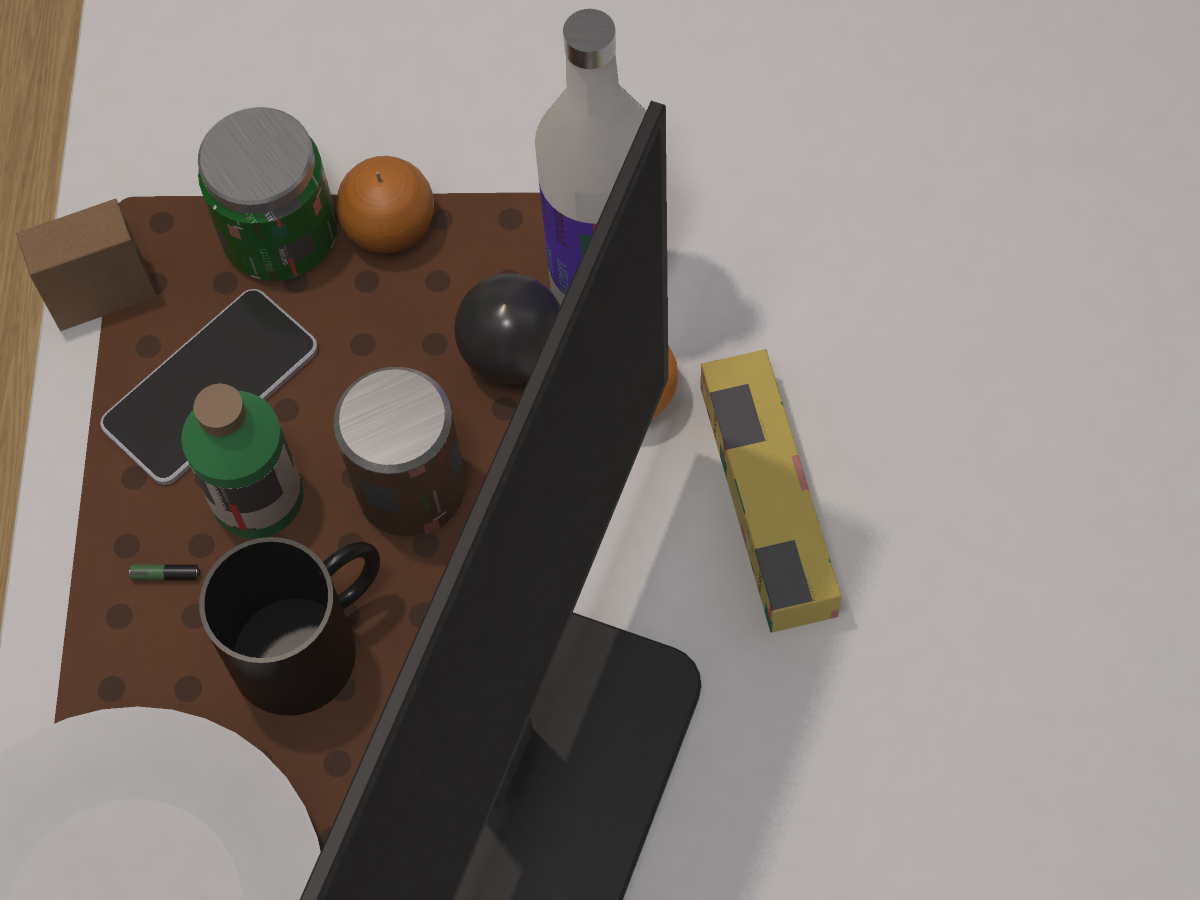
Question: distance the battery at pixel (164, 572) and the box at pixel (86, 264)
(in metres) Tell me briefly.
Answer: It's about 0.21 m.

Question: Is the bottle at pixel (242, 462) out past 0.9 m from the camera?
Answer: yes

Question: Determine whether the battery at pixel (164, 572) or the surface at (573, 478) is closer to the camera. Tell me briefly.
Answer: The surface at (573, 478) is the nearer one.

